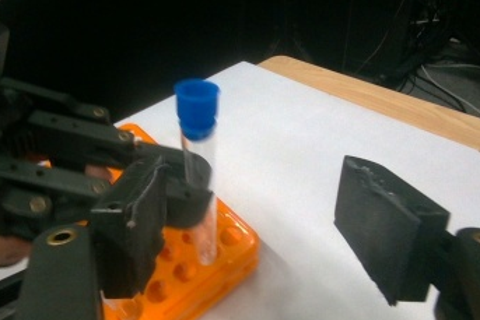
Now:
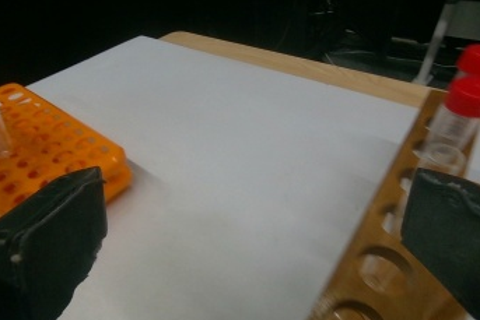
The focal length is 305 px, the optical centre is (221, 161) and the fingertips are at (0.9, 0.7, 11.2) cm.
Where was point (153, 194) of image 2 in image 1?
[275, 277]
